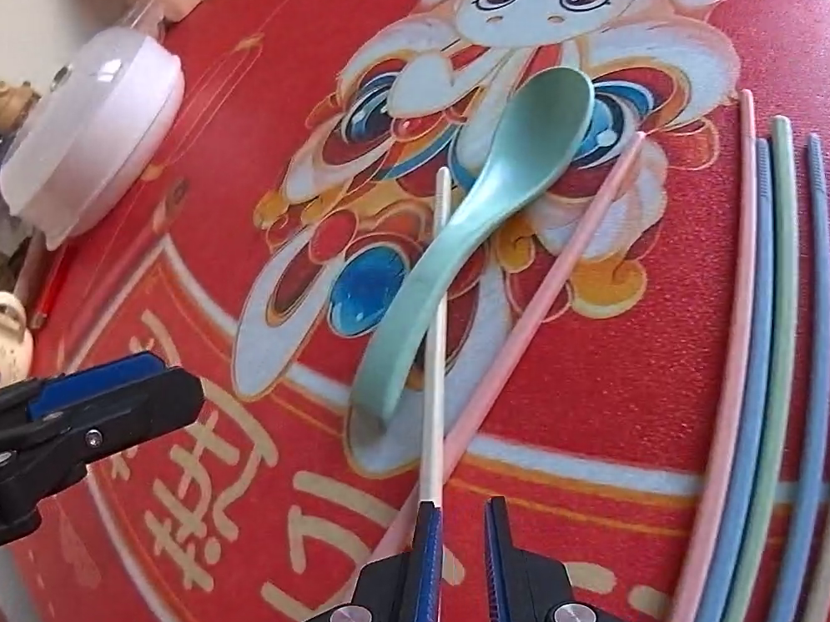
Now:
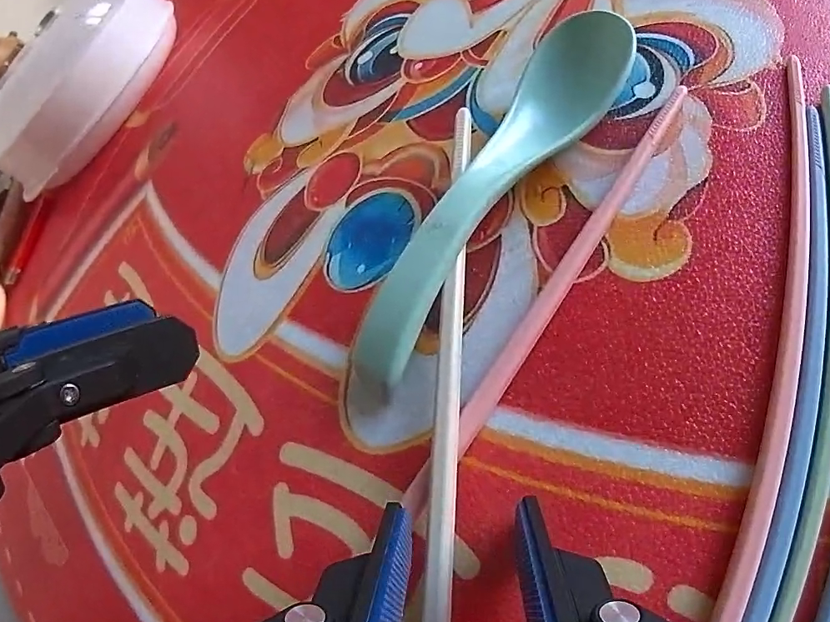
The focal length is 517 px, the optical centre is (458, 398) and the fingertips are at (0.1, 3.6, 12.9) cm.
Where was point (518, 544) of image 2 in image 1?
[485, 550]
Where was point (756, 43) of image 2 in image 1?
[712, 81]
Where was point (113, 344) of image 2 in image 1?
[132, 393]
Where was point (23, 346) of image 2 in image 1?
[45, 397]
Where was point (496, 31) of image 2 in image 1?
[474, 88]
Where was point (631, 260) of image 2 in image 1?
[592, 299]
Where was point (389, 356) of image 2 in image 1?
[383, 394]
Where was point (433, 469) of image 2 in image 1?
[420, 490]
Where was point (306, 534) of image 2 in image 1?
[317, 550]
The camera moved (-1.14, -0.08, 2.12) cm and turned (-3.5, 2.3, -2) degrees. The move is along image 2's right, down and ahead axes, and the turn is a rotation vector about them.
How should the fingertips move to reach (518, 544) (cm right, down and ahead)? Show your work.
In image 1: (485, 550)
Lens distortion: small
Without the rotation = (485, 550) rotated by (3.5, -2.3, 2) degrees = (459, 517)
Shift in x = 459 - 518 = -59 px
Pixels from centre = 459 - 458 = 1 px
Depth = (focal length * move right - pixels from centre * move ahead) / shift = (517 * (-1.14) - 1 * 2.12) / (-59) = (-589.38 - 2.12) / (-59) = -591.5 / (-59) = 10.0 cm
Right of the camera = (x - centre x) * depth / focal length = (518 - 458) * 10.0 / 517 = 1.2 cm
Down from the camera = (y - centre y) * depth / focal length = (544 - 398) * 10.0 / 517 = 2.8 cm
From the fingertips = (right, down, depth) - fingertips = (1.2, 2.8, 10.0) - (0.1, 3.6, 12.9) = (1.1, -0.8, -2.9) cm
Between the fingers? maybe
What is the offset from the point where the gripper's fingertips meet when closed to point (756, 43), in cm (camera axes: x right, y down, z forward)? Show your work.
In image 1: (712, 81)
Lens distortion: too large to triangulate
Depth by eye: about 13.4 cm
Right of the camera: about 11.1 cm
Down from the camera: about -13.2 cm
From the fingertips = (right, down, depth) - fingertips = (11.1, -13.2, 13.4) - (0.1, 3.6, 12.9) = (11.0, -16.8, 0.5) cm
Between the fingers? no
